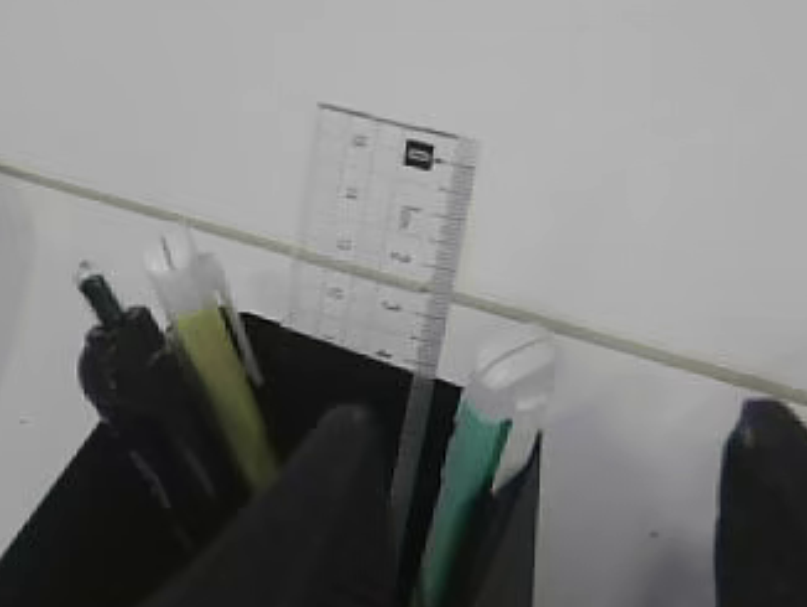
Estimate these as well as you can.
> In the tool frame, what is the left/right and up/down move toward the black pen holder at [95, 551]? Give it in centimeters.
left: 8.0 and down: 7.8
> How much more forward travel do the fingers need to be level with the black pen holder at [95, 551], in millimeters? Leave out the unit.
76
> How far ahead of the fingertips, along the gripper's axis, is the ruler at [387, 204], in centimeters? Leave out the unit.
9.6
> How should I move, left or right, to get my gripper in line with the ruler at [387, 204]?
left
